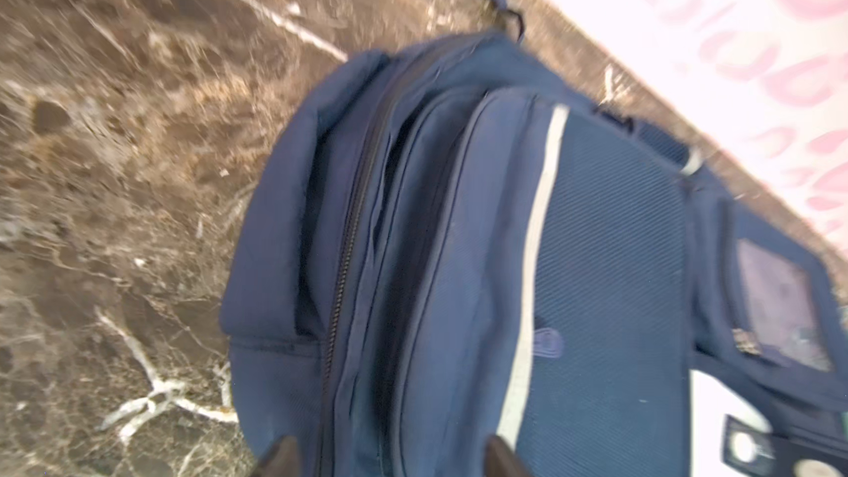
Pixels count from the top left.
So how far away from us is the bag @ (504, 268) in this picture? 14.9 centimeters
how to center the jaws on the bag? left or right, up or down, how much 5.4 centimeters to the right; 1.9 centimeters up
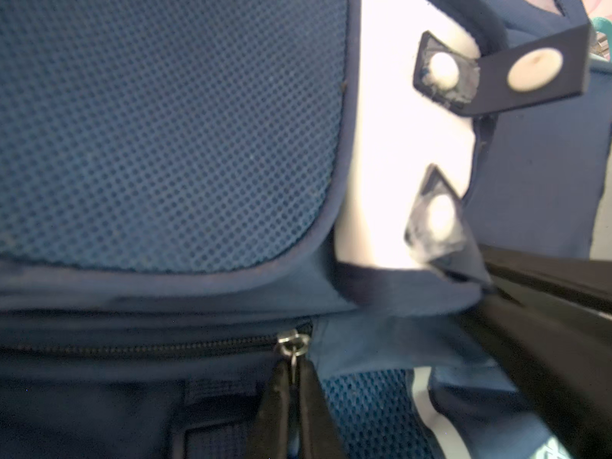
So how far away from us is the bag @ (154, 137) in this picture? 5.4 centimeters
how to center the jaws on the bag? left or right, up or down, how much 2.8 centimeters to the left; 7.9 centimeters up
